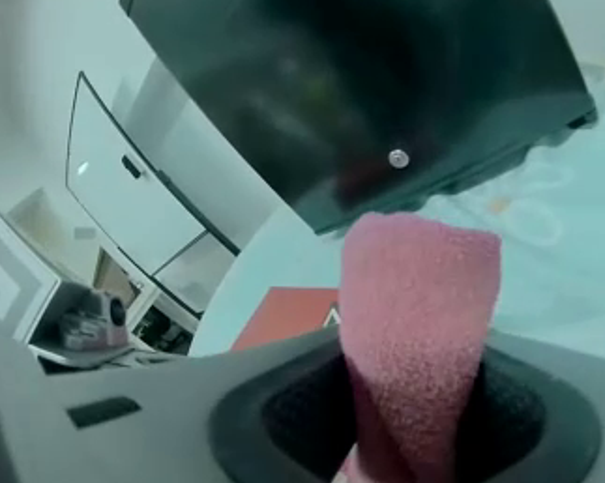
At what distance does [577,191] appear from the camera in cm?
14.0

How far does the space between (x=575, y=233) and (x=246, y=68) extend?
348 millimetres

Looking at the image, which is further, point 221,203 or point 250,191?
point 221,203

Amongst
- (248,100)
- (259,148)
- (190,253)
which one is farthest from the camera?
(190,253)

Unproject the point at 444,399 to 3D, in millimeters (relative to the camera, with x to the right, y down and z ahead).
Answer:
(36, 47, 70)

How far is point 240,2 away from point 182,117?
1.187 meters

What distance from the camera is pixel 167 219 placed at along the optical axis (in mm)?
1356

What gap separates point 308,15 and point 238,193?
127.6 cm

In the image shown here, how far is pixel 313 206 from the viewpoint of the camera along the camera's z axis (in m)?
0.393

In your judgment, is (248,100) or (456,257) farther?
(248,100)

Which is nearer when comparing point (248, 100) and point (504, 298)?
point (504, 298)

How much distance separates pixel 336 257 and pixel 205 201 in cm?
138.7

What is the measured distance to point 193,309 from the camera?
2240 millimetres

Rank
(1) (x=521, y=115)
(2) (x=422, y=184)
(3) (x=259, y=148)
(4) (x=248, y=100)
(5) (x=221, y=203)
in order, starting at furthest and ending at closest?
(5) (x=221, y=203)
(3) (x=259, y=148)
(4) (x=248, y=100)
(2) (x=422, y=184)
(1) (x=521, y=115)

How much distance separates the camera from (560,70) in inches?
5.40

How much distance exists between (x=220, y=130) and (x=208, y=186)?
1214 mm

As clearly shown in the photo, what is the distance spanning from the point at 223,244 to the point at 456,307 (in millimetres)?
1262

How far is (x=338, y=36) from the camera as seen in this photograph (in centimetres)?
21.4

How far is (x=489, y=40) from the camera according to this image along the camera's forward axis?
0.154 metres

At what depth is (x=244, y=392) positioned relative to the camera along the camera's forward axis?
65mm

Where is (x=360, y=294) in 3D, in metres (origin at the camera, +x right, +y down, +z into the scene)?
(0.015, 0.015, 0.078)

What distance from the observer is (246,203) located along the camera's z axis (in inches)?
58.14

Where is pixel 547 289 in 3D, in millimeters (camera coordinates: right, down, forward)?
(146, 38, 132)
